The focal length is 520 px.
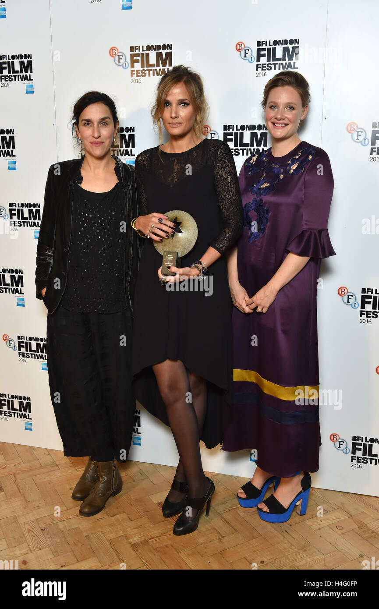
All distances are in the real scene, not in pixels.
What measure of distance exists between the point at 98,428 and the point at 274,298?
1135 millimetres

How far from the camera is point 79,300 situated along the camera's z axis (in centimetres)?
248

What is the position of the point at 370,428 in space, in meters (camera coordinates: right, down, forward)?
(0.97, 0.66, 2.77)

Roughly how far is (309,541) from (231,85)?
2.25 meters

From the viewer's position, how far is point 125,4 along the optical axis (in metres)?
2.71

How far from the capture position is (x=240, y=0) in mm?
2516

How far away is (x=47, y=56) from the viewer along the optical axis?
9.44 ft

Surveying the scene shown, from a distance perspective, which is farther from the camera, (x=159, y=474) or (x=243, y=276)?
(x=159, y=474)

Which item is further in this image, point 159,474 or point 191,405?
point 159,474

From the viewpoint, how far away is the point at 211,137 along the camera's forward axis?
8.89ft

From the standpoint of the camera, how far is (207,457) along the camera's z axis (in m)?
3.02

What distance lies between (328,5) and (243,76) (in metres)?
0.49

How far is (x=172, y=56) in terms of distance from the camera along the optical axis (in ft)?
8.77

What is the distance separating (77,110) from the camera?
238cm

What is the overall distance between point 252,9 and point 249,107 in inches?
17.9

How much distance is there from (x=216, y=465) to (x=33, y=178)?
78.9 inches

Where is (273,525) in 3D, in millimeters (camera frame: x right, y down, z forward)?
(415, 1089, 2545)

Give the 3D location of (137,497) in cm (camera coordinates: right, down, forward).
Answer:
(-28, 104, 279)

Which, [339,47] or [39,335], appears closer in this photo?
[339,47]

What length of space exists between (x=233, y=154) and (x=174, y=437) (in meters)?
1.48

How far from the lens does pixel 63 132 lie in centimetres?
292
